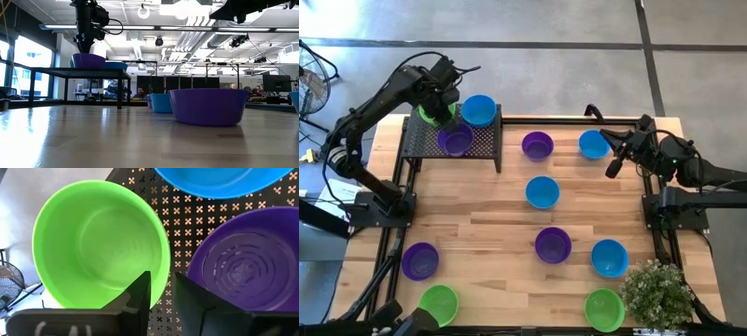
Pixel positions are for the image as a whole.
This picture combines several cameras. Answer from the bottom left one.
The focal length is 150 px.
| lateral correction for the purple bowl located at (247, 261) | right |
| the lime green mini bowl located at (98, 242) lateral displacement relative to the gripper | left 6.9 cm |
| the lime green mini bowl located at (98, 242) ahead of fingertips along the gripper's axis | 6.4 cm |
| the purple bowl located at (247, 261) ahead of fingertips along the gripper's axis | 5.0 cm |
